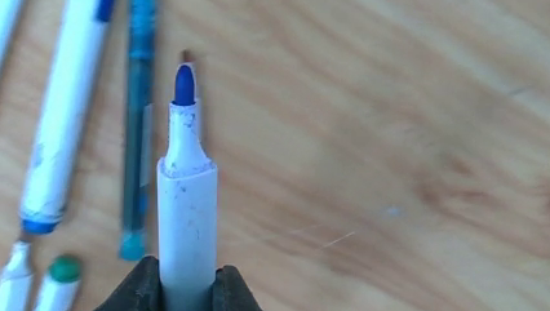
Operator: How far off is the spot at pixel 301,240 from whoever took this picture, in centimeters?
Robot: 21.4
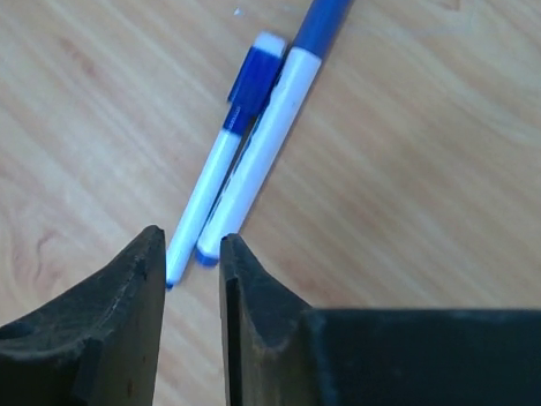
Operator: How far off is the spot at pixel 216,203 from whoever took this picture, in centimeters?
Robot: 19.6
